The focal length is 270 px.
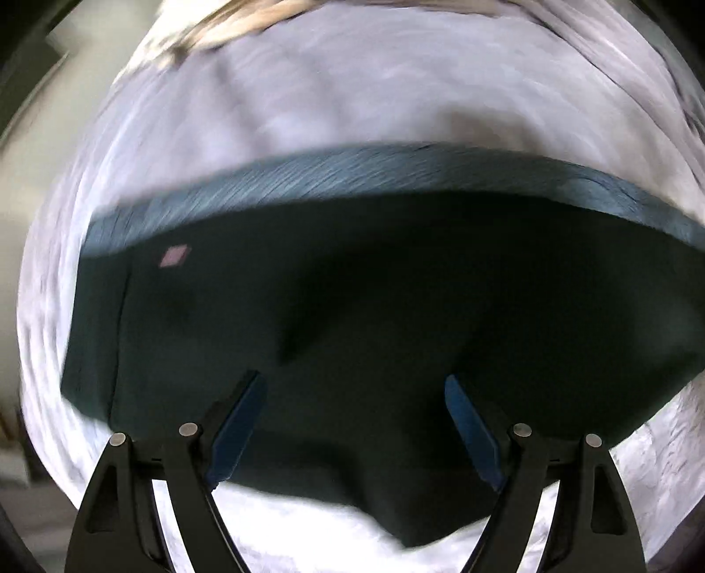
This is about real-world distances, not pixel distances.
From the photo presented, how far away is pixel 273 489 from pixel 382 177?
15.3 centimetres

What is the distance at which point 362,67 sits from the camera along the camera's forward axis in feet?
0.521

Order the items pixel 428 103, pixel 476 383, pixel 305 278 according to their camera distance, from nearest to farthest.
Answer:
pixel 476 383, pixel 305 278, pixel 428 103

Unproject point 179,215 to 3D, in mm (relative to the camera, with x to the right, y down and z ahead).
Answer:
(-111, -53, 142)

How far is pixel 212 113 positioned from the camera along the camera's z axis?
0.169 meters

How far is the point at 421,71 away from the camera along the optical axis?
15.2 centimetres

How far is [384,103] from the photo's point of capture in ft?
0.482

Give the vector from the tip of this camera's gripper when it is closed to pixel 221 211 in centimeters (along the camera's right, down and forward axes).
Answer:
(-7.6, -8.5, 0.7)

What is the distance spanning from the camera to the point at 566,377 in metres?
0.087

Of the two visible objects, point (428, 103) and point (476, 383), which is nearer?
point (476, 383)

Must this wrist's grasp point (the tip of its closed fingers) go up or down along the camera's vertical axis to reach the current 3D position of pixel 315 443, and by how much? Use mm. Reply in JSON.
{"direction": "down", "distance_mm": 22}

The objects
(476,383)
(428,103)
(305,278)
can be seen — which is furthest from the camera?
(428,103)

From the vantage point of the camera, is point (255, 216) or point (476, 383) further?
point (255, 216)

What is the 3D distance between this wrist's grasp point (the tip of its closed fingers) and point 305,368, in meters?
0.033

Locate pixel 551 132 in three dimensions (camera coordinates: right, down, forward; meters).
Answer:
(0.142, -0.120, 0.129)

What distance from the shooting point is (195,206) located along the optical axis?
139 millimetres

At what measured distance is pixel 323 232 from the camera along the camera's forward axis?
12.2 centimetres

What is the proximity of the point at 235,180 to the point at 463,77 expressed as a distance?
18.6cm

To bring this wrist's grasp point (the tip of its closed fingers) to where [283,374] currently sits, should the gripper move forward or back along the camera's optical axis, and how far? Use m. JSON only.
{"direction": "back", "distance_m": 0.026}

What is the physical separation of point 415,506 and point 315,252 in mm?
117

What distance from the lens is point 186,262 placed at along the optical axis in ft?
0.426

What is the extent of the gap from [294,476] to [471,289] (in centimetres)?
10.6

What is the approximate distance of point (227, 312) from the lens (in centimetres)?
11.6

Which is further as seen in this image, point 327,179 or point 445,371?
point 327,179

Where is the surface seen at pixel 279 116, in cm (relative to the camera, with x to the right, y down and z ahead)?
(-5.3, -12.8, 15.5)

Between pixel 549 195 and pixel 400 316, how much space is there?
10.8 centimetres

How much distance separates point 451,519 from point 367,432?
56 millimetres
